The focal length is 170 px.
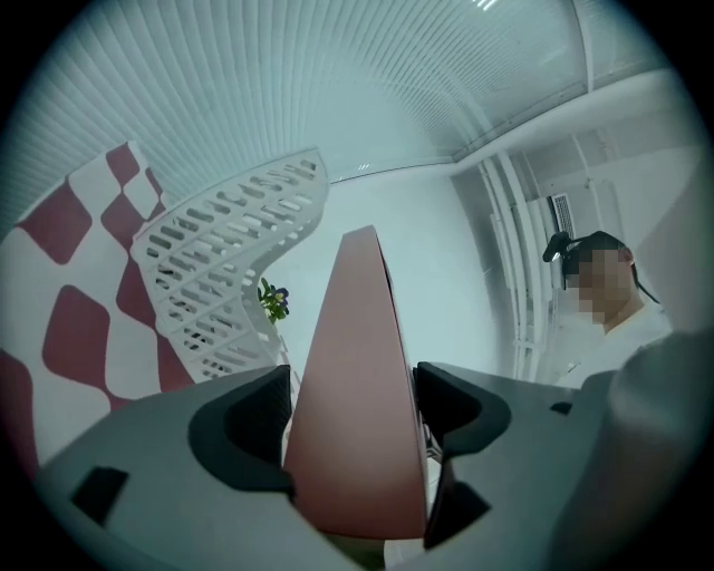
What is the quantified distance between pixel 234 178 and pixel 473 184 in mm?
2044

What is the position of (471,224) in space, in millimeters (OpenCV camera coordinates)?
(1185, -641, 1494)

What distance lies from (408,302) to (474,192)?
142.9 centimetres

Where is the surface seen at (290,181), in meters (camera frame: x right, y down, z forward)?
(-0.089, -0.141, 0.196)

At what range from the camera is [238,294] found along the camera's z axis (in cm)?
18.7

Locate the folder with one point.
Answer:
[359,380]

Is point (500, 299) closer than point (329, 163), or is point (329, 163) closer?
point (329, 163)

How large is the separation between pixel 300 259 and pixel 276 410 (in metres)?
0.89

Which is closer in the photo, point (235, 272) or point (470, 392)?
point (470, 392)

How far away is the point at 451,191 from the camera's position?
1.38 m

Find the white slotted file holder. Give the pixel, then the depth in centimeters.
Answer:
[229,262], 18.1 centimeters

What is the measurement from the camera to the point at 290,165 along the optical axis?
0.632ft

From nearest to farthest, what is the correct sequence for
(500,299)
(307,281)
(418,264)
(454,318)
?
1. (307,281)
2. (418,264)
3. (454,318)
4. (500,299)

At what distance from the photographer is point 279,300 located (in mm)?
406

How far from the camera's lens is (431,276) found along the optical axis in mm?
1268

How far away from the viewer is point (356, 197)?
39.23 inches

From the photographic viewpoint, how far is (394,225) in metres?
1.11

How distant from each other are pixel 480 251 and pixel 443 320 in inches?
35.98

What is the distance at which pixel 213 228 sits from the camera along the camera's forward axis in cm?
17.0
